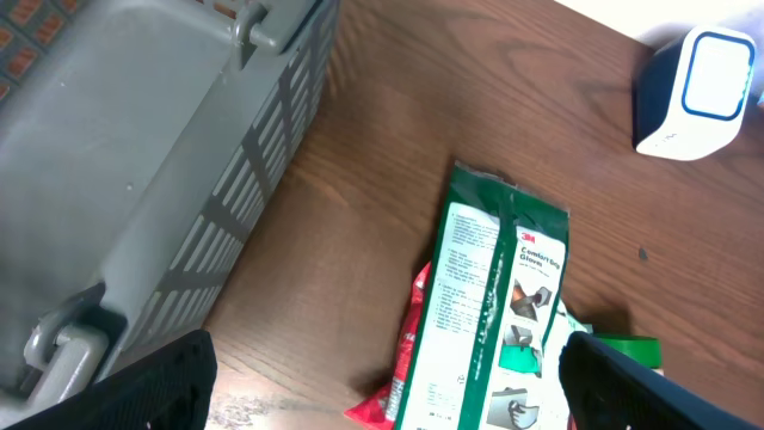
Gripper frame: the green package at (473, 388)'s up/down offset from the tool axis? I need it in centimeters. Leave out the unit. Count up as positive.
-20.6

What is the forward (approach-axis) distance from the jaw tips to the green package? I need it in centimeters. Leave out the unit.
16.1

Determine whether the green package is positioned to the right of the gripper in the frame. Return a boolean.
True

